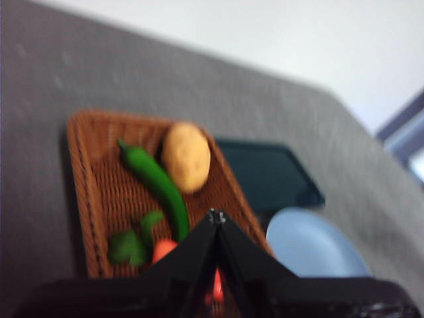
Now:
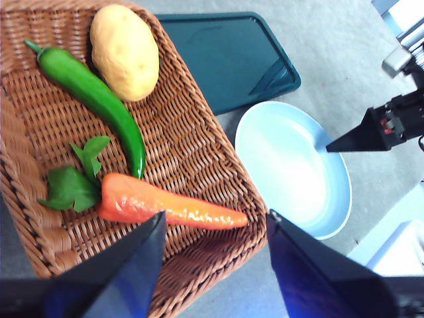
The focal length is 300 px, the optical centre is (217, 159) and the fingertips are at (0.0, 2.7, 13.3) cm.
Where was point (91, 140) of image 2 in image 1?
[148, 213]
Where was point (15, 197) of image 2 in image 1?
[92, 240]
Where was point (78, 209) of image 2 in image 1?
[132, 264]
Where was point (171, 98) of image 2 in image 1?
[216, 194]
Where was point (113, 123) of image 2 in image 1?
[167, 204]
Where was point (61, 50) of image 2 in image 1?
[140, 149]
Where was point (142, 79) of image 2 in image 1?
[196, 176]
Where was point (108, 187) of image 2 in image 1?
[158, 250]
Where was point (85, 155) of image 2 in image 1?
[145, 223]
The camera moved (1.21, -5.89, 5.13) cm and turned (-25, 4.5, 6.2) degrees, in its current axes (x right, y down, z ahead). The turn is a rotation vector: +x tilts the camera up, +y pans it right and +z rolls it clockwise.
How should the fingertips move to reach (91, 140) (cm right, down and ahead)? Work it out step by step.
Same point in image 1: (148, 213)
Lens distortion: small
Corrected for the turn = (148, 213) rotated by (25, -4.5, -6.2) degrees = (121, 89)
Parallax in y = 89 − 140 = -51 px
Pixels from centre = 89 − 159 = -70 px
Depth = (focal length × move down − pixels from centre × move ahead) / parallax = (300 × (-5.89) − (-70) × 5.13) / (-51) = (-1767 − (-359.1)) / (-51) = -1407.9 / (-51) = 27.6 cm
Right of the camera = (x − centre x) × depth / focal length = (91 − 217) × 27.6 / 300 = -11.6 cm
Down from the camera = (y − centre y) × depth / focal length = (140 − 159) × 27.6 / 300 = -1.7 cm
From the fingertips = (right, down, depth) − fingertips = (-11.6, -1.7, 27.6) − (0.0, 2.7, 13.3) = (-11.6, -4.4, 14.3) cm
Would the fingertips close on that exact spot? no
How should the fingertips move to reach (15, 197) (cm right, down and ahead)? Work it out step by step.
Same point in image 1: (92, 240)
Lens distortion: small
Corrected for the turn = (92, 240) rotated by (25, -4.5, -6.2) degrees = (70, 122)
Parallax in y = 122 − 197 = -75 px
Pixels from centre = 122 − 159 = -37 px
Depth = (focal length × move down − pixels from centre × move ahead) / parallax = (300 × (-5.89) − (-37) × 5.13) / (-75) = (-1767 − (-189.81)) / (-75) = -1577.19 / (-75) = 21.0 cm
Right of the camera = (x − centre x) × depth / focal length = (15 − 217) × 21.0 / 300 = -14.1 cm
Down from the camera = (y − centre y) × depth / focal length = (197 − 159) × 21.0 / 300 = 2.7 cm
From the fingertips = (right, down, depth) − fingertips = (-14.1, 2.7, 21.0) − (0.0, 2.7, 13.3) = (-14.1, 0.0, 7.7) cm
Would the fingertips close on that exact spot? no
